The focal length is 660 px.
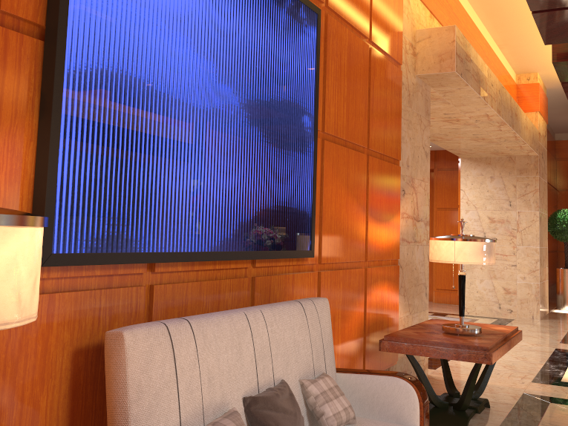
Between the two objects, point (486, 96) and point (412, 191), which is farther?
point (486, 96)

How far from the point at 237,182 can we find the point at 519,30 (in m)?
7.35

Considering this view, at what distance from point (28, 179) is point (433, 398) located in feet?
11.5

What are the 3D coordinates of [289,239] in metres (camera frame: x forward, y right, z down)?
(3.50, 0.03, 0.14)

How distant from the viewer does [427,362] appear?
6295mm

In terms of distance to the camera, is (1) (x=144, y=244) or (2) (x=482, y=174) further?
(2) (x=482, y=174)

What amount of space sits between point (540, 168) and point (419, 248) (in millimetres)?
6320

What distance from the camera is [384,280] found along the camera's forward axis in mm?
5040

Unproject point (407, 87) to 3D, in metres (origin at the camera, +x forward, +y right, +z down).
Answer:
(5.73, 1.09, -1.10)

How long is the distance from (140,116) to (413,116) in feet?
12.8

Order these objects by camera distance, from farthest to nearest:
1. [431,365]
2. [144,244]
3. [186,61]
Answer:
[431,365] > [186,61] > [144,244]

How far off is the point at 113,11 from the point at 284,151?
1.38m

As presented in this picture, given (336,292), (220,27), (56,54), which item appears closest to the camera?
(56,54)

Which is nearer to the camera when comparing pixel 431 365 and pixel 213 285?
pixel 213 285

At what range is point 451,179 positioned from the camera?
43.4ft

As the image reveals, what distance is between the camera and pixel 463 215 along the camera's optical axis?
1177cm

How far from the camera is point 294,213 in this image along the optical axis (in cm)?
355

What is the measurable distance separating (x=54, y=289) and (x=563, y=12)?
17.1ft

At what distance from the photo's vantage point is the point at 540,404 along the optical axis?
17.5ft

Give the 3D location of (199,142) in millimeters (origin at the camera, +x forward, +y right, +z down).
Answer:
(2736, -355, -294)

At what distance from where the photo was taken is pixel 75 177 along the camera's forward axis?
6.94 ft

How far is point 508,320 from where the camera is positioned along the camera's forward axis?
1095 cm

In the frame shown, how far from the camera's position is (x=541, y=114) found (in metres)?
11.5
